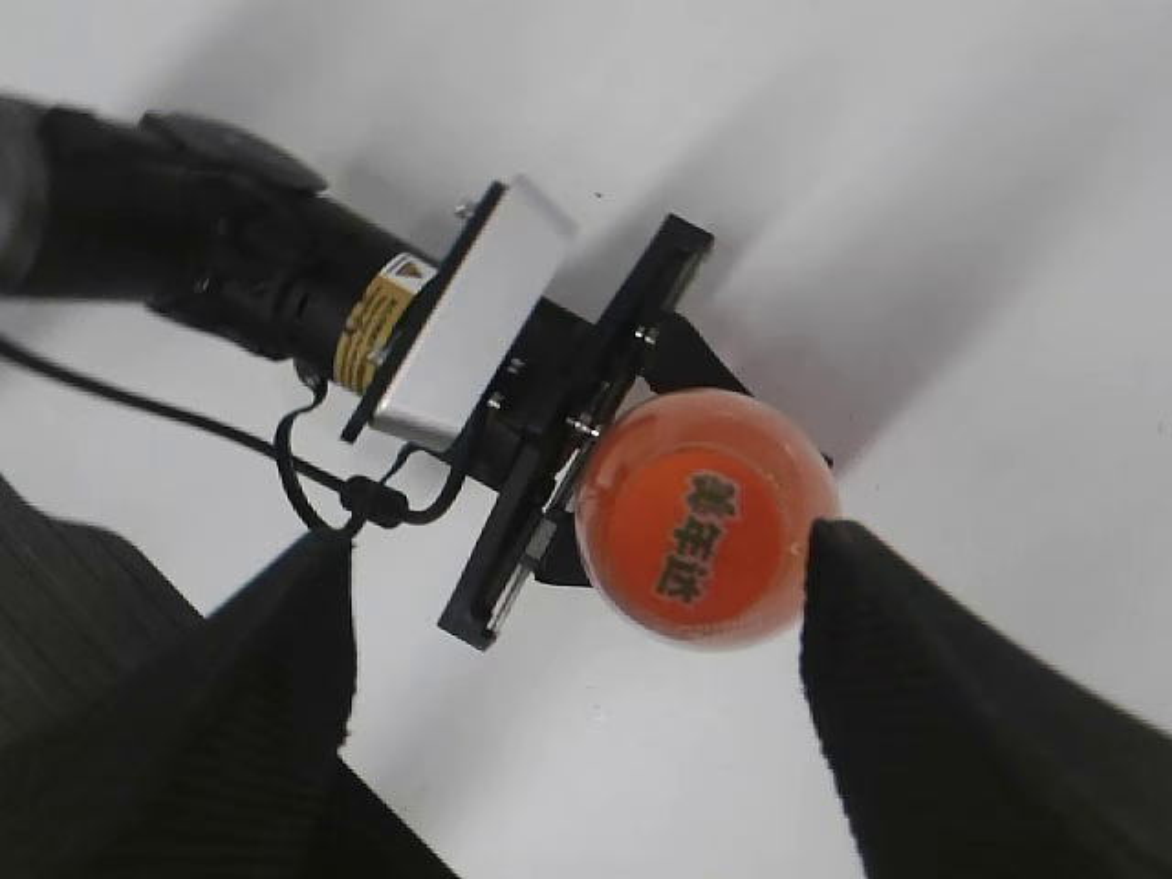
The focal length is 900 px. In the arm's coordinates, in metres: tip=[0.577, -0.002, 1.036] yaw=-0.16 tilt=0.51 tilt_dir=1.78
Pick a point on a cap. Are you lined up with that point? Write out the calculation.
Cap: at (705, 517)
Spot straight below the gripper: (613, 565)
Offset right in the picture ≈ 0.016 m
Offset up in the picture ≈ 0.009 m
Picture right, in the arm's axes = (cos(yaw), sin(yaw)) = (cos(-0.16), sin(-0.16)) = (0.987, -0.159)
Picture up, in the arm's axes = (-sin(yaw), cos(yaw)) = (0.159, 0.987)
Move = offset right × picture right + offset up × picture up = 0.016 × (0.987, -0.159) + 0.009 × (0.159, 0.987) = (0.017, 0.006) m
New position = tip + move = (0.577, -0.002) + (0.017, 0.006) = (0.594, 0.004) m
Length of the move = √(0.017² + 0.006²) = 0.018 m
Lined up (within 0.02 m)? 0.018 < 0.02, so yes
